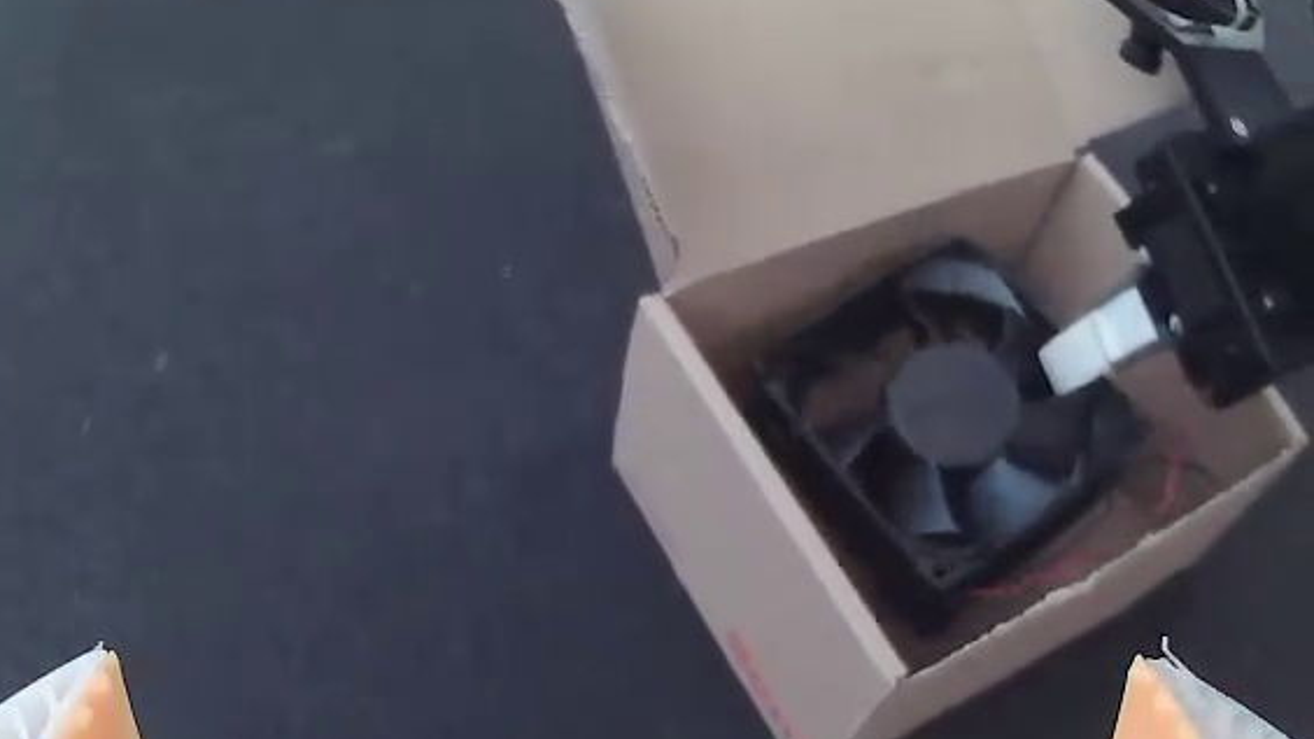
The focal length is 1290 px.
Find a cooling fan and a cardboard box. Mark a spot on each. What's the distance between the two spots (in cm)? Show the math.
Cooling fan: at (951, 402), depth: about 36.8 cm
Cardboard box: at (730, 511), depth: about 35.1 cm
Gap across the image: about 7.4 cm
Depth gap = 36.8 - 35.1 = 1.7 cm
Distance = sqrt(gap across the image^2 + depth gap^2) = sqrt(7.4^2 + 1.7^2) = 7.6 cm
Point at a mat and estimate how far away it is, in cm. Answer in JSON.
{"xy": [252, 362], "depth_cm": 42.7}
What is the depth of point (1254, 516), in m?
0.45
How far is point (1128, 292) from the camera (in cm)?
32.4
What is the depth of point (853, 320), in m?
0.41
